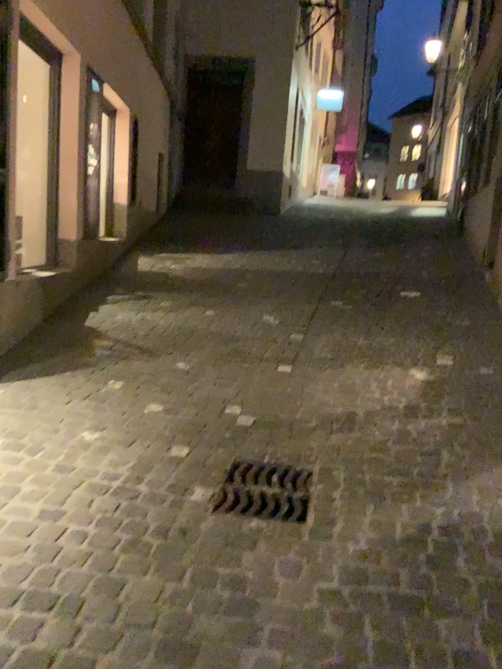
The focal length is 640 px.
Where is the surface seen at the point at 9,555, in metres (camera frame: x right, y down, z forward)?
(-0.78, 0.71, 2.09)

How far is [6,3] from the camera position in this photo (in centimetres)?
364

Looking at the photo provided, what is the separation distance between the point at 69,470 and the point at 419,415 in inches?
70.4

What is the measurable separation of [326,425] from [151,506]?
116 cm

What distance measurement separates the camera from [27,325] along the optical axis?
13.8ft

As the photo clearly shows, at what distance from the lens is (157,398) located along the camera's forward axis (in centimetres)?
349

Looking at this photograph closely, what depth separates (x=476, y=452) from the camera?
9.66ft

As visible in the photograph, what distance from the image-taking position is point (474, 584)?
204 centimetres

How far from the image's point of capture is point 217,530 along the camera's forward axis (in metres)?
2.32

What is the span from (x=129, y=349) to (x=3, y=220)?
1111 millimetres

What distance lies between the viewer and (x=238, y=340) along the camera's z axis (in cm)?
453

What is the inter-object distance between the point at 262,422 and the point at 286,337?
1403mm

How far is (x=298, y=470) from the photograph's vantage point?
2833 mm

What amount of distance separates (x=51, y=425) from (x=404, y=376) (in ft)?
6.81

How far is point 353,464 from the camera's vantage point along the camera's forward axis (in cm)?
288

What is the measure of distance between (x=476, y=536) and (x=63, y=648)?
1441mm

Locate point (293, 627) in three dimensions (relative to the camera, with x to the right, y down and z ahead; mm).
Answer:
(120, 841, 1837)

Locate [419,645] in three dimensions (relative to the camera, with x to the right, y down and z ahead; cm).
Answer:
(47, 87, 177)
